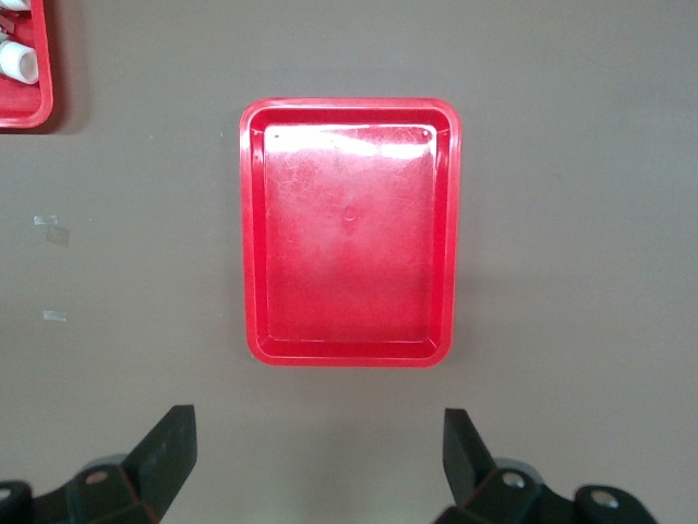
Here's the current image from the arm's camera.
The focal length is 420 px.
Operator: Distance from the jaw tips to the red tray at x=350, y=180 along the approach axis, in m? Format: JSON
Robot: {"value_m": 0.392}
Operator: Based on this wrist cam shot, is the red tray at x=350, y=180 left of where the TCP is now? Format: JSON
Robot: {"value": false}
